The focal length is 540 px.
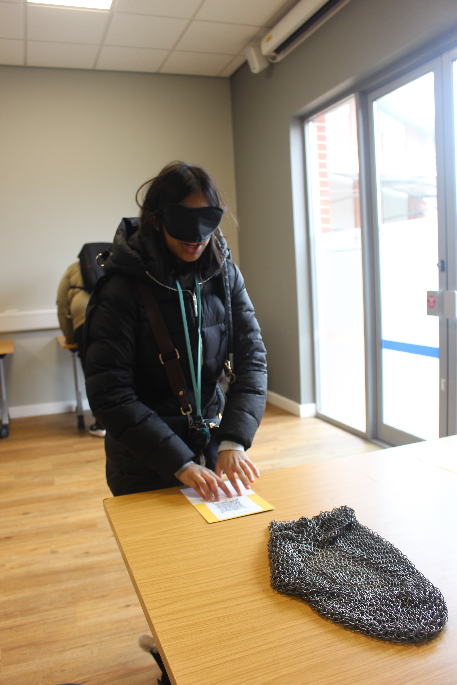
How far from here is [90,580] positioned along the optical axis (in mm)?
2207

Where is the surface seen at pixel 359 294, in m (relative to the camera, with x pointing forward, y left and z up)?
(3.76, -0.92, 0.34)

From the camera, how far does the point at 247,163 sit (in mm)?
5051

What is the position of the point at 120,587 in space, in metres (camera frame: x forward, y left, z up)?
(2.15, 0.43, -0.99)

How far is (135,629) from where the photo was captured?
1890 mm

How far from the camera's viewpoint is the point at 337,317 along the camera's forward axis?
409cm

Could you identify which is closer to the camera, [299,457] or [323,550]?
[323,550]

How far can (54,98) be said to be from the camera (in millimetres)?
4750

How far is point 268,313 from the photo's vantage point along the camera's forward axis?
4.86 meters

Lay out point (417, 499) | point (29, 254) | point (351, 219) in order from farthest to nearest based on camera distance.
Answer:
point (29, 254) → point (351, 219) → point (417, 499)

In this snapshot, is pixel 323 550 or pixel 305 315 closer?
pixel 323 550

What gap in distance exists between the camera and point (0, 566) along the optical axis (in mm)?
2338

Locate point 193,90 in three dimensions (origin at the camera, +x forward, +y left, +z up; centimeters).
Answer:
(516, 33, 244)

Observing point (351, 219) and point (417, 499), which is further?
point (351, 219)

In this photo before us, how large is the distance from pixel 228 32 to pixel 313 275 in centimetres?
199

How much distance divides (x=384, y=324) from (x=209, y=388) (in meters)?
2.33

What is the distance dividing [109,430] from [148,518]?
0.95 ft

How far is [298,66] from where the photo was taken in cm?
393

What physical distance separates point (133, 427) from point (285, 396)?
3.48 metres

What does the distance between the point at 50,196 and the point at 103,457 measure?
2476 millimetres

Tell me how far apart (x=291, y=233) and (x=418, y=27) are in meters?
1.80

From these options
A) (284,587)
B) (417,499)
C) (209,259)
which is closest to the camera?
(284,587)

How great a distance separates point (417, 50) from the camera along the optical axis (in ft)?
9.64
